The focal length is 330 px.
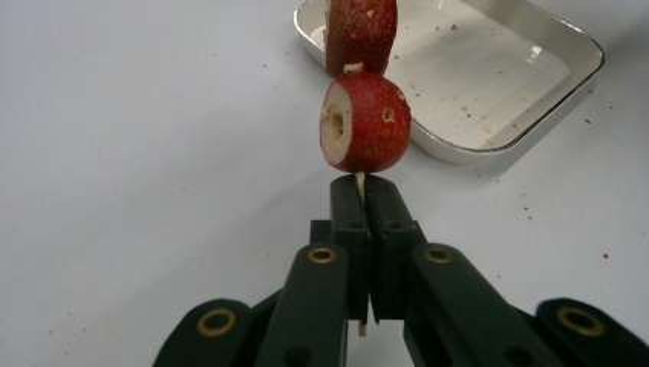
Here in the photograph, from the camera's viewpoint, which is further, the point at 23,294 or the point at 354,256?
the point at 23,294

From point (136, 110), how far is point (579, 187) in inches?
9.09

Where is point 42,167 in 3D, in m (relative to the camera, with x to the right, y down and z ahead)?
(-0.131, -0.008, 0.153)

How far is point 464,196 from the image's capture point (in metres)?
0.158

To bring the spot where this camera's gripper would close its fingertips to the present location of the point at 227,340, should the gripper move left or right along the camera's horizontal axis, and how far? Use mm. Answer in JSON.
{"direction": "left", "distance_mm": 25}

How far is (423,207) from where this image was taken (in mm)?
153

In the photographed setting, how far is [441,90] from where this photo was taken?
194 mm

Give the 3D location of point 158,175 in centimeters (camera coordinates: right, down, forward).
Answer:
(-7.7, -0.4, 15.4)

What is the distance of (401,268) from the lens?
75 mm

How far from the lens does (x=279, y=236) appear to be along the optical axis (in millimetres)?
141

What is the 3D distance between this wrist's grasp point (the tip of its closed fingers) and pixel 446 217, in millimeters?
60

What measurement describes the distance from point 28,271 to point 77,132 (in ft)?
0.234

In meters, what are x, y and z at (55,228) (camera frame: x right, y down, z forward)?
(-0.112, 0.019, 0.137)

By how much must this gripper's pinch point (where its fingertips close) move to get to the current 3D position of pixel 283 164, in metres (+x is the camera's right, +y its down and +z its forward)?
(-0.029, -0.017, 0.048)

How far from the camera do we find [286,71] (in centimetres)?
19.9

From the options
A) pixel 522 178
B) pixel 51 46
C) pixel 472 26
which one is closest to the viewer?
pixel 522 178

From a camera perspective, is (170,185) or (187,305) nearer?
(187,305)

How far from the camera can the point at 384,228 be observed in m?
0.076

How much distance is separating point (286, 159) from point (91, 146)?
3.76 inches

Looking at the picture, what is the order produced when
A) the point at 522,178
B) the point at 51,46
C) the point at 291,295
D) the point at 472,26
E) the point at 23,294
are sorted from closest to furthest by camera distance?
the point at 291,295 → the point at 23,294 → the point at 522,178 → the point at 51,46 → the point at 472,26

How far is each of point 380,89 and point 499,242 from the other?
0.100m

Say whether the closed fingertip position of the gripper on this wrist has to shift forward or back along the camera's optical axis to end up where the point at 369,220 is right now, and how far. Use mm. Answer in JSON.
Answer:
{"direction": "back", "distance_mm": 26}

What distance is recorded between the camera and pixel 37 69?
0.613ft

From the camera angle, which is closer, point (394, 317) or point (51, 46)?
point (394, 317)

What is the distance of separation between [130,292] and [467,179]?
0.510ft

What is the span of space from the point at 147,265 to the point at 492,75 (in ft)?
0.702

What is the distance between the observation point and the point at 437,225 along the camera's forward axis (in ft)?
0.488
